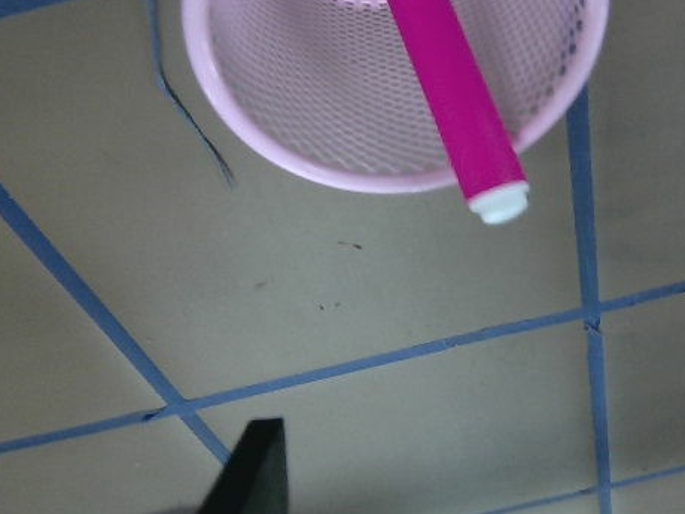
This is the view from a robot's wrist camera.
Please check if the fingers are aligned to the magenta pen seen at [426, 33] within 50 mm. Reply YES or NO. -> NO
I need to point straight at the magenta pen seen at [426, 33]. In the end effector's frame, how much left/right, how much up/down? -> It's 14 mm left and 91 mm up.
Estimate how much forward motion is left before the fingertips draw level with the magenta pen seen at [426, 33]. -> Something like 9 mm.
